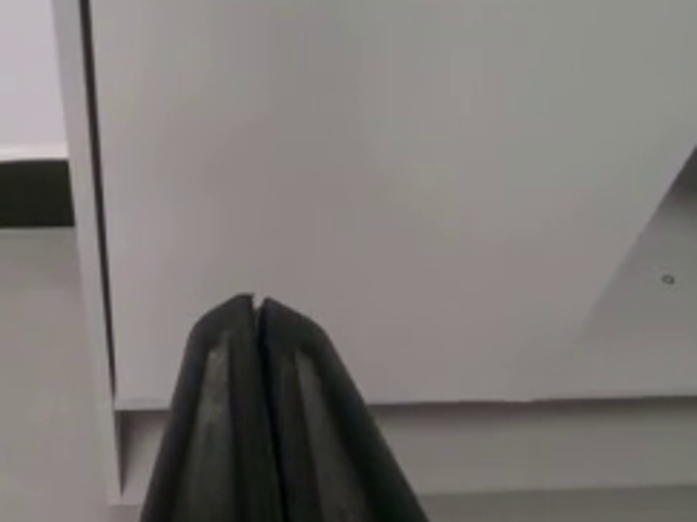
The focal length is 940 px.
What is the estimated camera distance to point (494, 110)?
34.0 cm

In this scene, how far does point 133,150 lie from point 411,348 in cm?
17.5

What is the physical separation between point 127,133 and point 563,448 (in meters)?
0.393

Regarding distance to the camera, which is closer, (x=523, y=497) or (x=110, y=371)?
(x=110, y=371)

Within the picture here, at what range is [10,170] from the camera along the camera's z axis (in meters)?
0.615

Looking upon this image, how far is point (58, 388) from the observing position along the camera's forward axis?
58.3cm

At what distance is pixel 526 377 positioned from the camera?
475 mm

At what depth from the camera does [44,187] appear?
630mm

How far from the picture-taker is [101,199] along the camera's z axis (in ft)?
1.116

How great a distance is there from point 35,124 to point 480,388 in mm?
332

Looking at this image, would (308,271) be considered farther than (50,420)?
No

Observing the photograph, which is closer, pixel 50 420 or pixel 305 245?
pixel 305 245

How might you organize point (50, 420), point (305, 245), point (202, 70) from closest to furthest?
point (202, 70), point (305, 245), point (50, 420)

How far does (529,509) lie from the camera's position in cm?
59.7

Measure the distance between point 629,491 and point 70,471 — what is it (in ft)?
1.158

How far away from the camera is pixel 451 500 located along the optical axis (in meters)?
0.592

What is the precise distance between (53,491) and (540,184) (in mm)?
343

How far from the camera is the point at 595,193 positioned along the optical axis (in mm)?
379

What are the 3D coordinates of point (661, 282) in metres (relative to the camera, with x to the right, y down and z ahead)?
(0.167, 0.014, 0.554)

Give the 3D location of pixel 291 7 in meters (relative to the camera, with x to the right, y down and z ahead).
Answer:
(-0.019, -0.076, 0.293)

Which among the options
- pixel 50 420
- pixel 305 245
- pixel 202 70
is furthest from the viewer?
pixel 50 420

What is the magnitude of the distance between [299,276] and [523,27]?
0.130m

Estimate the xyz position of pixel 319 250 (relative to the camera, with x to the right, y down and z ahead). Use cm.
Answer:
(-1.3, -0.4, 37.9)
